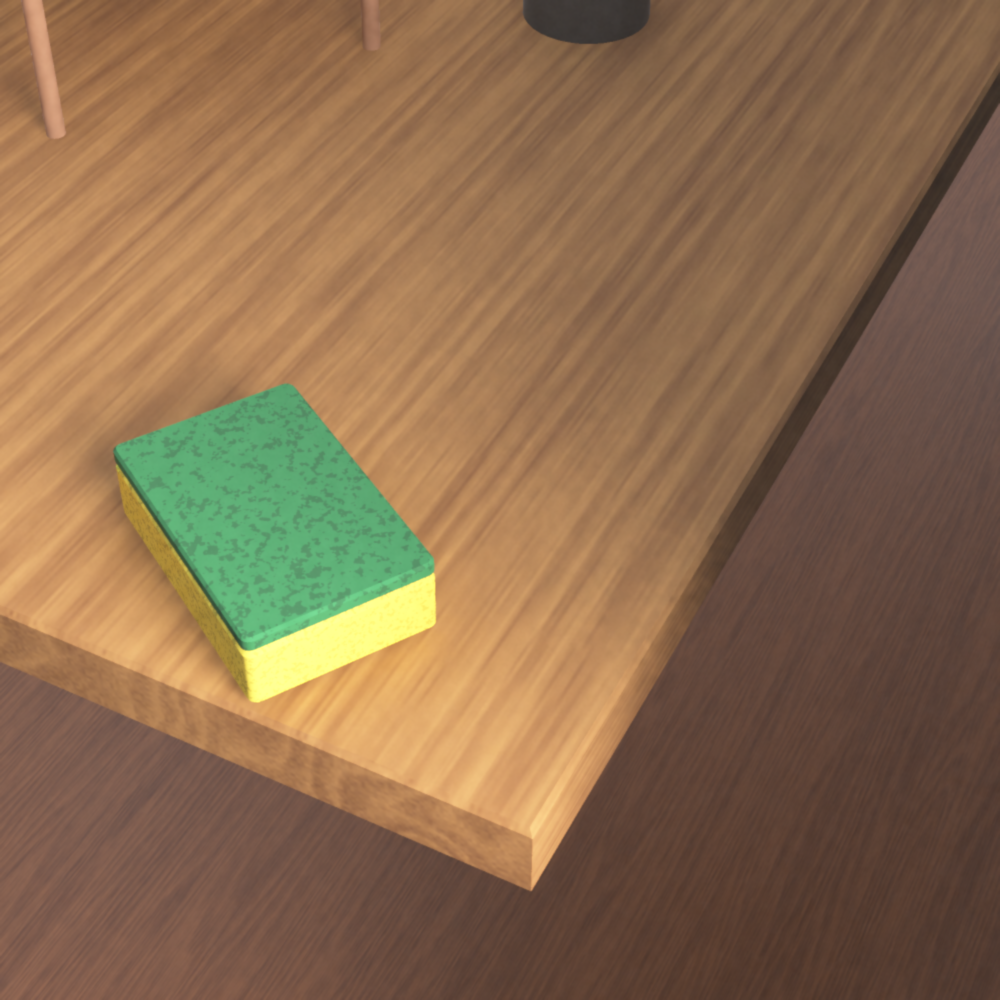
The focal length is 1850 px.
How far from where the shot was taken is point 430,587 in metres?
0.574

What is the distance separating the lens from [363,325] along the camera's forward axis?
2.297 feet

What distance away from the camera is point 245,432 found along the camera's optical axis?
2.002 ft

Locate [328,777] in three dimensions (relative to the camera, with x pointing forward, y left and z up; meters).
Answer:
(0.563, 0.052, -0.084)

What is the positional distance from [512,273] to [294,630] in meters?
0.225

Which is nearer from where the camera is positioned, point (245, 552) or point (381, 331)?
point (245, 552)

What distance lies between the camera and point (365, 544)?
0.573m

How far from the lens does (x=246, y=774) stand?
156.6 centimetres

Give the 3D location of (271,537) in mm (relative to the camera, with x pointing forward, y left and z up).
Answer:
(575, 71, -12)

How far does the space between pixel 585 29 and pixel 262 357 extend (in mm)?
262

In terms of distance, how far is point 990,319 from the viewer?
2.024m

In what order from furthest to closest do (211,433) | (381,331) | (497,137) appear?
1. (497,137)
2. (381,331)
3. (211,433)

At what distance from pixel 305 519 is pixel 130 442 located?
7.0 centimetres

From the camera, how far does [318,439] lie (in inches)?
23.93

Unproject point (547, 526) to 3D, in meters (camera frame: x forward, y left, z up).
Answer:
(0.622, -0.016, -0.009)

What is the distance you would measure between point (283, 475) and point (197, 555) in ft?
0.142

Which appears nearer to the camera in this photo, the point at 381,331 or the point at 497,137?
the point at 381,331

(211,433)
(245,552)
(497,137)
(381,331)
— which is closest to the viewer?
(245,552)

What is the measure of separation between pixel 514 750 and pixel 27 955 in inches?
39.31

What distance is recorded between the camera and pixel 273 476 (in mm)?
595

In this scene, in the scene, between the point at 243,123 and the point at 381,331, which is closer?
the point at 381,331

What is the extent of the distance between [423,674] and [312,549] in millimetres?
52

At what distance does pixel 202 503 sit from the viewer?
0.586 meters
